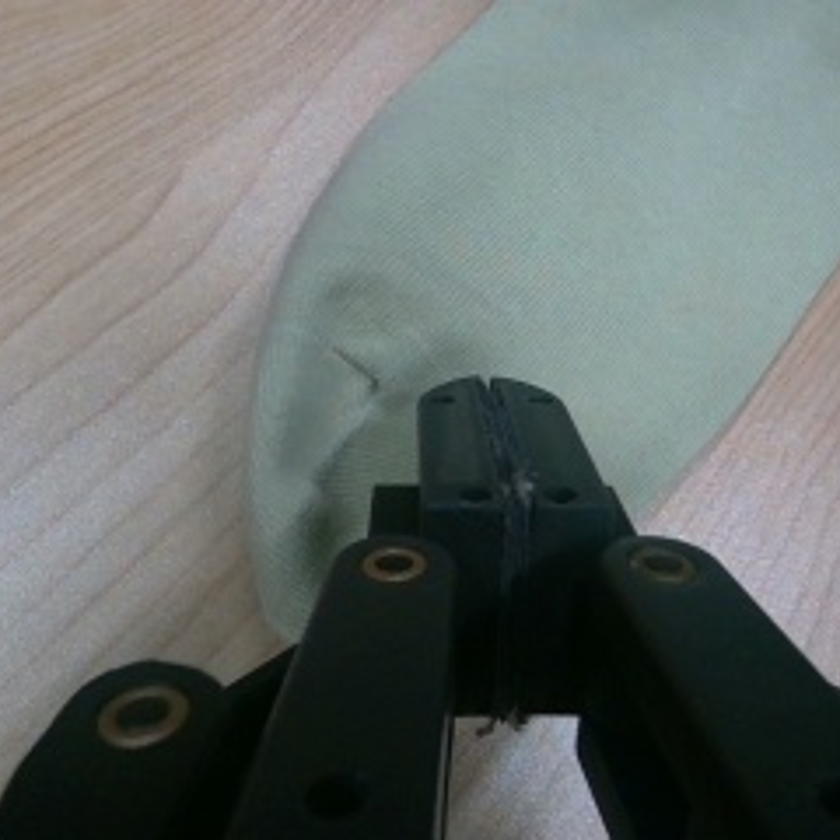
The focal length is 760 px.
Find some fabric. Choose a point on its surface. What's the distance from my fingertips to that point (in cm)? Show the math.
Where the fingertips would meet: at (478, 471), depth: about 11.4 cm
Fabric: at (607, 194), depth: about 13.2 cm
Ahead = object depth - fingertip depth = 13.2 - 11.4 = 1.8 cm
Right of the fingertips: about 2.4 cm
Down from the fingertips: about -4.7 cm
Straight-line distance = sqrt(ahead^2 + right^2 + down^2) = sqrt(1.8^2 + 2.4^2 + (-4.7)^2) = 5.6 cm
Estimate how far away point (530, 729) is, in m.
0.103
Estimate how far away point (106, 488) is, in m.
0.106
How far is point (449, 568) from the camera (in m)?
0.071
